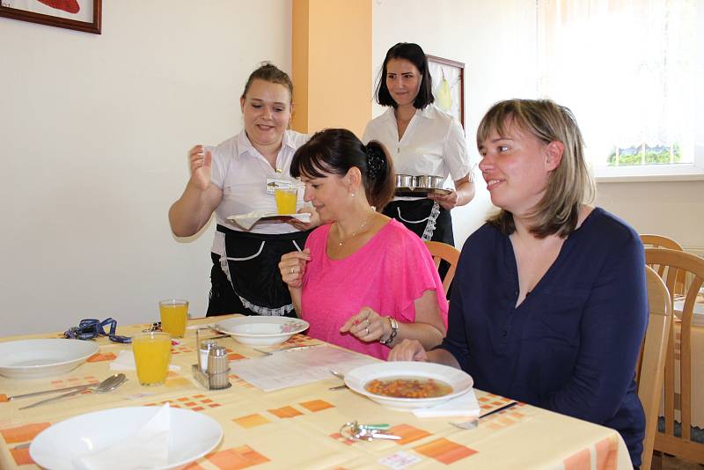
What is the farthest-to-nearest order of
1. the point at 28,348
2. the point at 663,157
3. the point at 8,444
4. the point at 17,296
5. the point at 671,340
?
1. the point at 663,157
2. the point at 17,296
3. the point at 671,340
4. the point at 28,348
5. the point at 8,444

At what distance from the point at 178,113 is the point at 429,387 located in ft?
7.71

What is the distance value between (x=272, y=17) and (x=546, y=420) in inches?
114

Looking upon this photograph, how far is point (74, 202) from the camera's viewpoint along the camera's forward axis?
268 centimetres

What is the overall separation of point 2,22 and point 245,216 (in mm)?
1503

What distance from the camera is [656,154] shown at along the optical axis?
4281mm

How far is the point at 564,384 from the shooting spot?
1301 millimetres

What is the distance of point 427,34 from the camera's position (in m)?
4.24

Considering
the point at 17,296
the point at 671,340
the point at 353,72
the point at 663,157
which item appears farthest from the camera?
the point at 663,157

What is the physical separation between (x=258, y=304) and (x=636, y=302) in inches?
55.3

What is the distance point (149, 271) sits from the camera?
9.60 ft

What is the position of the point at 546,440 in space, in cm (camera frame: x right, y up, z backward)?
(30, -31, -88)

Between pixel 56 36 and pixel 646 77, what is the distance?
3.86 metres

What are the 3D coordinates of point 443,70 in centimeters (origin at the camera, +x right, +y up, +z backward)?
(70, 124, -440)

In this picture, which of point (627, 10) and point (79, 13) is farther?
point (627, 10)

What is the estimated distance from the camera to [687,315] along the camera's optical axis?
1667 millimetres

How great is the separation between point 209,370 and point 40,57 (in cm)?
208

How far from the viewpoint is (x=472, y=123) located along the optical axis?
15.4ft

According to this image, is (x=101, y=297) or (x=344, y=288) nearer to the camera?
(x=344, y=288)

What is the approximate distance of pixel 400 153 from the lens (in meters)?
2.87

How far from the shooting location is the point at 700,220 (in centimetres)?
390

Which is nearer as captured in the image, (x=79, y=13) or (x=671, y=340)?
(x=671, y=340)

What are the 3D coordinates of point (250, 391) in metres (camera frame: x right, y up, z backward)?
(-0.20, -0.31, -1.14)
